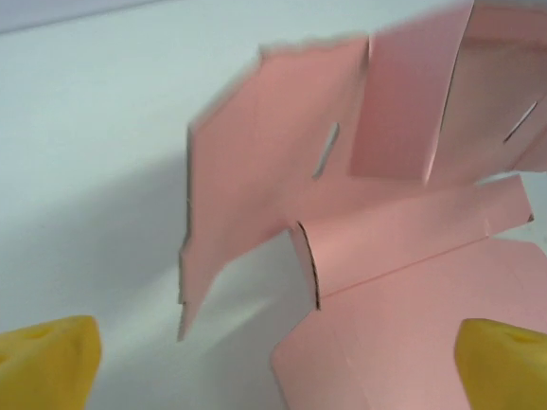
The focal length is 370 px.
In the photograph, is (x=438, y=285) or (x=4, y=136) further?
(x=4, y=136)

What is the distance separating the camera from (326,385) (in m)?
0.199

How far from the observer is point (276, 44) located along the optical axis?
0.406 m

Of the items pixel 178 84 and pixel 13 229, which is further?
pixel 178 84

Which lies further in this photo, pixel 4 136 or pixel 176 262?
pixel 4 136

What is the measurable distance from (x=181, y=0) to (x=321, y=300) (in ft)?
1.345

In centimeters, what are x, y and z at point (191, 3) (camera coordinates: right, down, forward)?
(-10.1, -24.9, 44.9)

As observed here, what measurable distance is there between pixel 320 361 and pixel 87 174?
206 millimetres

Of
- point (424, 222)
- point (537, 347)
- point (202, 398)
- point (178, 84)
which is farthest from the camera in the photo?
point (178, 84)

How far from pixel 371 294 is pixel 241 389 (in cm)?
9.7

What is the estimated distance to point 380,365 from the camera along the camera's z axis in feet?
0.684

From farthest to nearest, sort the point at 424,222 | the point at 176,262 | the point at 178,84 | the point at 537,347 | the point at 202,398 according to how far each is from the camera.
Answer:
1. the point at 178,84
2. the point at 424,222
3. the point at 176,262
4. the point at 202,398
5. the point at 537,347

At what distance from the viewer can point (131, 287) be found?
0.221 m

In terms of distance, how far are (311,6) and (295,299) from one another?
0.406 m

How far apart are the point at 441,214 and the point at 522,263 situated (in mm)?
64

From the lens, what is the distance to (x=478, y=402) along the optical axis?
0.277ft

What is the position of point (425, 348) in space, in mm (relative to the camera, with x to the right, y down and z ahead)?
(88, 84, 217)

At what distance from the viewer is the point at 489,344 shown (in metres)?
0.080

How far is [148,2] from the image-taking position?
0.452m

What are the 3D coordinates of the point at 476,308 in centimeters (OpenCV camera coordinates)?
(12.9, 6.6, 23.6)

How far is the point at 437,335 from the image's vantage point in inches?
8.77

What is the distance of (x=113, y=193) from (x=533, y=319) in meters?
0.291

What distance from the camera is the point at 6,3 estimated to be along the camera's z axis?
378mm
